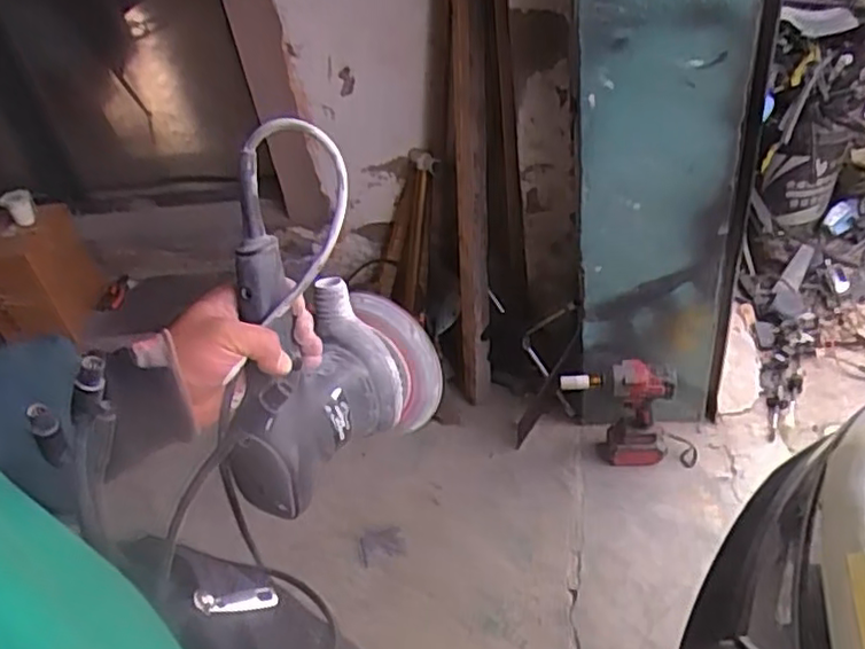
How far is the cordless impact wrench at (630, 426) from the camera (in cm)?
159.7
